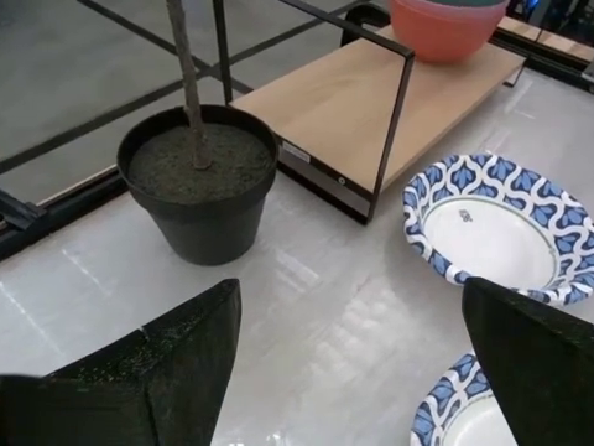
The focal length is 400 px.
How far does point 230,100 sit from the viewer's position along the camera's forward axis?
452mm

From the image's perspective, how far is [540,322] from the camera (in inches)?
2.91

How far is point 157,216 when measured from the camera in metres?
0.297

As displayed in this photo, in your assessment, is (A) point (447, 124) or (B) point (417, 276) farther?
(A) point (447, 124)

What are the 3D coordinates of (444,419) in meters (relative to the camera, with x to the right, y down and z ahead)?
(0.095, 0.125, 0.249)

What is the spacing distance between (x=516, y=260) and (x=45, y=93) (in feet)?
7.145

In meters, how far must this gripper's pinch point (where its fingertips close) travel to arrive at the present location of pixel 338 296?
0.250

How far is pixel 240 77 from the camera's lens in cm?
209.7

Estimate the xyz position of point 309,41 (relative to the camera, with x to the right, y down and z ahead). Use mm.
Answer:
(81, -1089, 2412)

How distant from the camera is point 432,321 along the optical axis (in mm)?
343

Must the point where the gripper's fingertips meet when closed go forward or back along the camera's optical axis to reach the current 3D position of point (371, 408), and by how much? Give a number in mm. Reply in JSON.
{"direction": "forward", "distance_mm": 184}

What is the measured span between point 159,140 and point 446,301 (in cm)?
28.7

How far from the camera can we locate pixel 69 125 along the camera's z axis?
5.843 feet

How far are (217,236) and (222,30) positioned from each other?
209 millimetres

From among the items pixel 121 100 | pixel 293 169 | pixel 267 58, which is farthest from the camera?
pixel 267 58

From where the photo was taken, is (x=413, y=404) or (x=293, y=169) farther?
(x=293, y=169)

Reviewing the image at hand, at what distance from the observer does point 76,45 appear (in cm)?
223.8

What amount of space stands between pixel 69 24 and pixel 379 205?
2.667m

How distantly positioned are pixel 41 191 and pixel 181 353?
171.4 cm

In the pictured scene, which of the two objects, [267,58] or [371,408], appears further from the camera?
[267,58]

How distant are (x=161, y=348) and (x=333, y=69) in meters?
0.501

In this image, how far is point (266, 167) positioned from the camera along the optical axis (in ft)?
1.077

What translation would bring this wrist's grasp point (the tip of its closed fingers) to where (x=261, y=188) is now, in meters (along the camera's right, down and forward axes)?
(-0.042, -0.046, 0.202)

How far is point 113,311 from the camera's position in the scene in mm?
333

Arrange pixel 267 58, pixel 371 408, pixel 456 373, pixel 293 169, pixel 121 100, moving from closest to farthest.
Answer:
pixel 456 373
pixel 371 408
pixel 293 169
pixel 121 100
pixel 267 58

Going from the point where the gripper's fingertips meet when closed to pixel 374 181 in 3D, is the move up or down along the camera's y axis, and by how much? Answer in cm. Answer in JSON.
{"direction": "up", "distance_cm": 6.0}

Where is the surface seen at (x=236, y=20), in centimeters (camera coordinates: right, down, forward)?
(-36.2, -123.2, 246.4)
